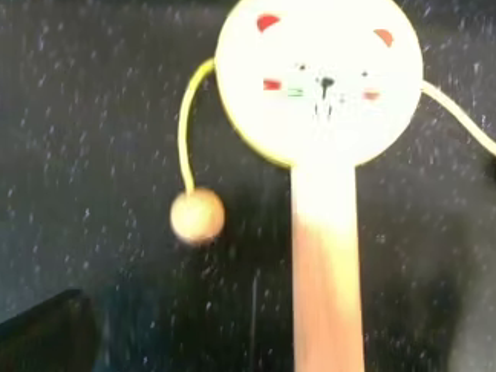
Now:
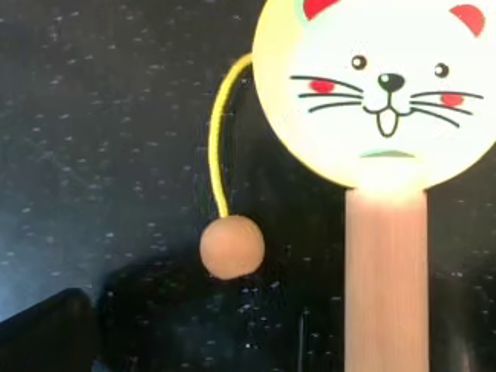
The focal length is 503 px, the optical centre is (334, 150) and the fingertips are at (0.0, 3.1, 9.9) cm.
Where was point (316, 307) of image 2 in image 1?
[267, 269]
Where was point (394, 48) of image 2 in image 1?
[327, 56]
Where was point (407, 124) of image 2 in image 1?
[339, 114]
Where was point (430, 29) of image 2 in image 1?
[355, 44]
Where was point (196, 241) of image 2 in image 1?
[165, 212]
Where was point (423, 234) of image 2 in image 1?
[354, 201]
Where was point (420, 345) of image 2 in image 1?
[355, 289]
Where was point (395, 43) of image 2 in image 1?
[329, 52]
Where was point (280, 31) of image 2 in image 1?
[239, 41]
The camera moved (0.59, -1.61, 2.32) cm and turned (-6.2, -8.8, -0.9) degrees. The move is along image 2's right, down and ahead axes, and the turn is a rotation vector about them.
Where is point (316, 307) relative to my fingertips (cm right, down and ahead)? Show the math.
Match in image 1: (267, 269)
Lens distortion: small
Corrected for the turn = (267, 269) rotated by (6.2, 8.8, 0.9) degrees = (344, 211)
Parallax in y = 211 - 307 = -96 px
Pixels from centre = 211 - 150 = 61 px
Depth = (focal length * move down - pixels from centre * move ahead) / parallax = (503 * (-1.61) - 61 * 2.32) / (-96) = (-809.83 - 141.52) / (-96) = -951.35 / (-96) = 9.9 cm
Right of the camera = (x - centre x) * depth / focal length = (316 - 334) * 9.9 / 503 = -0.4 cm
Down from the camera = (y - centre y) * depth / focal length = (307 - 150) * 9.9 / 503 = 3.1 cm
From the fingertips = (right, down, depth) - fingertips = (-0.4, 3.1, 9.9) - (0.0, 3.1, 9.9) = (-0.4, 0.0, 0.0) cm
Is that point where the fingertips would close? yes
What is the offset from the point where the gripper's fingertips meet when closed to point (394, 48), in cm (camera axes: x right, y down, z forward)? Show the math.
Match in image 1: (327, 56)
Lens distortion: small
Corrected for the turn = (327, 56) rotated by (6.2, 8.8, 0.9) degrees = (408, -3)
Parallax in y = -3 - 48 = -51 px
Pixels from centre = -3 - 150 = -153 px
Depth = (focal length * move down - pixels from centre * move ahead) / parallax = (503 * (-1.61) - (-153) * 2.32) / (-51) = (-809.83 - (-354.96)) / (-51) = -454.87 / (-51) = 8.9 cm
Right of the camera = (x - centre x) * depth / focal length = (394 - 334) * 8.9 / 503 = 1.1 cm
Down from the camera = (y - centre y) * depth / focal length = (48 - 150) * 8.9 / 503 = -1.8 cm
From the fingertips = (right, down, depth) - fingertips = (1.1, -1.8, 8.9) - (0.0, 3.1, 9.9) = (1.1, -4.9, -1.0) cm
Is that point where the fingertips would close? no
